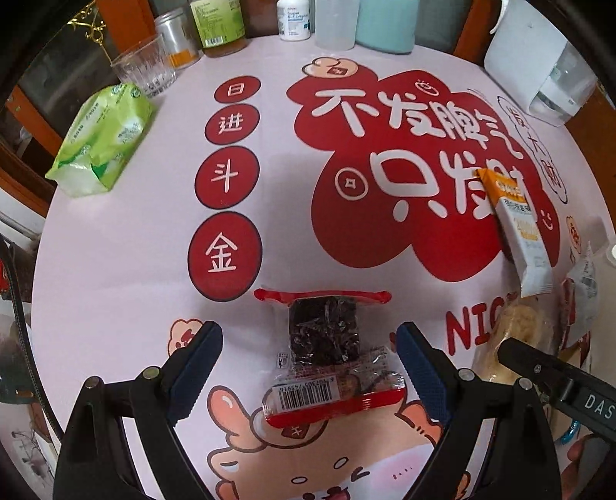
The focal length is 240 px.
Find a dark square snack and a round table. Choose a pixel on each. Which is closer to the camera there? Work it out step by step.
Dark square snack: at (325, 339), depth: about 12.1 cm
Round table: at (127, 246), depth: about 15.6 cm
Comparison: 12.1 < 15.6
Closer to the camera: dark square snack
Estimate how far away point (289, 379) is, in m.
0.13
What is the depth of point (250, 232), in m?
0.16
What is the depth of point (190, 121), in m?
0.19
